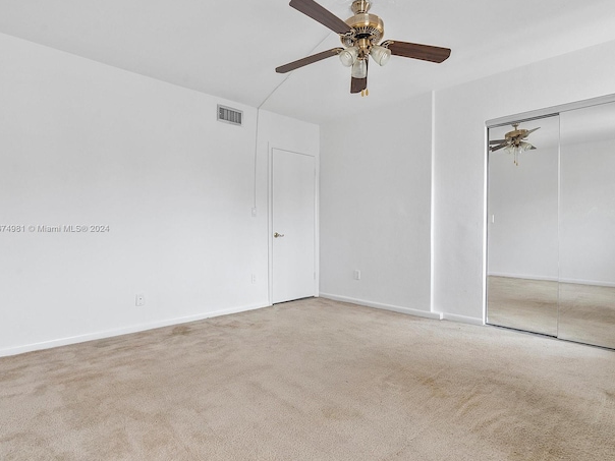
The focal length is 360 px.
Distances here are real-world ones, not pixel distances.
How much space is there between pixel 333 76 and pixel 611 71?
2.45 meters

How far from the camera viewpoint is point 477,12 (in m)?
2.63

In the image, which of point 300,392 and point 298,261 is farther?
point 298,261

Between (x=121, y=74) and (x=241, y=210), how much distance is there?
1942mm

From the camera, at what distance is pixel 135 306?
3.67m

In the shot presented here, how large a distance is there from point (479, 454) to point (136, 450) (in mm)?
1622

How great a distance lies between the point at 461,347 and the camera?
3197mm

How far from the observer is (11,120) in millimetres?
2965

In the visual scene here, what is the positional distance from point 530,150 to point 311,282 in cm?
327

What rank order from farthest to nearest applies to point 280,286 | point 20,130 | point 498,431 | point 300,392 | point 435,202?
point 280,286 > point 435,202 > point 20,130 > point 300,392 > point 498,431

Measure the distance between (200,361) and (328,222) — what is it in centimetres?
304

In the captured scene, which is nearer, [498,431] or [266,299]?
[498,431]

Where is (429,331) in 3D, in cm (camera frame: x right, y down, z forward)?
(125, 104, 370)

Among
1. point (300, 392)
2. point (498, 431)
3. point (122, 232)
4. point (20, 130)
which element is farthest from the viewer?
point (122, 232)

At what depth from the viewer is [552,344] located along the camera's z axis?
3.26m

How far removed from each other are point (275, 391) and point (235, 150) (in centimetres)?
308

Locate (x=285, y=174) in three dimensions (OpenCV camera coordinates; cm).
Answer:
(-31, -80, 508)

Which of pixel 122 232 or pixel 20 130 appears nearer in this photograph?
pixel 20 130

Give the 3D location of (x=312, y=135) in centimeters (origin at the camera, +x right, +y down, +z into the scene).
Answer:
(7, -144, 544)

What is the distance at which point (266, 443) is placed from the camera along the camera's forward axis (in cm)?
178

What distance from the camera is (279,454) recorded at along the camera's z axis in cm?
169

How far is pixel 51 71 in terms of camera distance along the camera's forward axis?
124 inches

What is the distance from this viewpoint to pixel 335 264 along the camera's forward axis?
5.30 m
